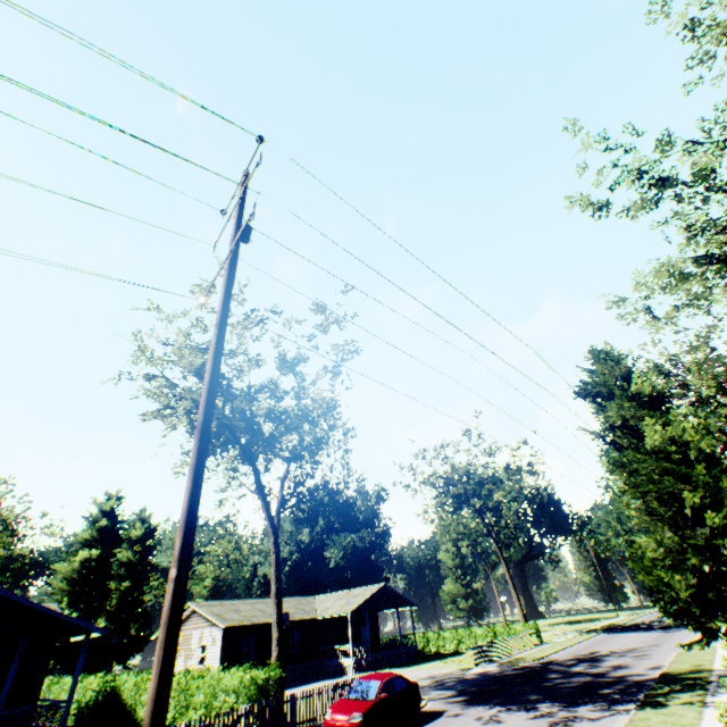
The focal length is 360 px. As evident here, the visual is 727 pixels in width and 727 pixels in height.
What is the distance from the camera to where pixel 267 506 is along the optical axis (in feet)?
72.9

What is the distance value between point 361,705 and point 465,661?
74.3 feet

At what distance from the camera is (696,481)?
16.5 metres

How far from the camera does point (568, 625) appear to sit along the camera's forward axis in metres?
56.5

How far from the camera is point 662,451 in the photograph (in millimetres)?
18188

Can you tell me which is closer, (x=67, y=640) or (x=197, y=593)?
(x=67, y=640)

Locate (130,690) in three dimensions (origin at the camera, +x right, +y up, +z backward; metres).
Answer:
(-13.32, -18.63, -20.73)

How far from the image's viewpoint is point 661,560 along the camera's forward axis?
17359 millimetres

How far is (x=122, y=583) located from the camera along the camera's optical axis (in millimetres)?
58438

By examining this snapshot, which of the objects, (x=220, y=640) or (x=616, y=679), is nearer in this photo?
(x=616, y=679)

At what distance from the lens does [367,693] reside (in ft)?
47.5

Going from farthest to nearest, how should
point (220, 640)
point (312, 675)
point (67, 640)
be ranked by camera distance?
point (67, 640) → point (312, 675) → point (220, 640)

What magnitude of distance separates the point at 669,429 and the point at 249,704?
23214mm

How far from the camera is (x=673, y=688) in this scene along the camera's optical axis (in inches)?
577

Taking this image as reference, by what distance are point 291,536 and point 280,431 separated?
37969 mm

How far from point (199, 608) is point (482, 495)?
1192 inches

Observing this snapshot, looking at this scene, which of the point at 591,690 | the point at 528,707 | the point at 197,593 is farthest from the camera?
the point at 197,593

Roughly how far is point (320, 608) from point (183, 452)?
24.2 m

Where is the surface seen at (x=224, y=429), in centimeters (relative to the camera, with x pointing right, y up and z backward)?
(-899, -429, -2348)

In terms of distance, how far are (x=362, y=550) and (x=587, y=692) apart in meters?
40.4

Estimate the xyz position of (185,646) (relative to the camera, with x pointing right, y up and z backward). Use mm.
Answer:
(-15788, -25169, -32281)

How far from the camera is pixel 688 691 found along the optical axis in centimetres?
1408

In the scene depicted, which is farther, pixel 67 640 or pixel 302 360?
pixel 67 640
